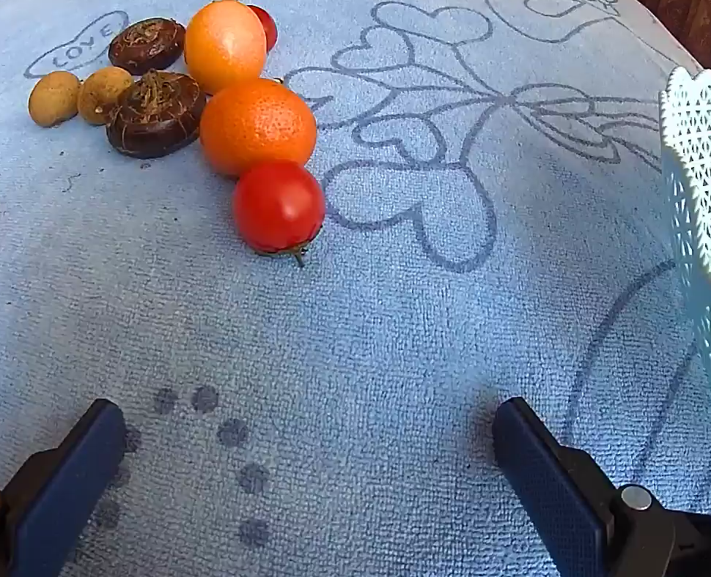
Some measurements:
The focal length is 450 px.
**Question:** Tell me how far into the scene the spot at (476, 338) sits, measured from the camera. (in inches) Number only.
**Answer:** 4.9

**Question:** In terms of depth, which comes first from the camera: the spot at (564, 209) or the spot at (569, 406)?
**Answer:** spot at (569, 406)

**Question:** Nearer to camera: the spot at (345, 457), or the spot at (615, 314)?
**Answer:** spot at (345, 457)

**Question:** is the spot at (526, 100) further away than 4 inches from cam
Write 1 for yes and 0 for no.
**Answer:** 1

**Question:** Guess how far the spot at (52, 203) is from the lens. (in inches) Number only.
**Answer:** 5.6

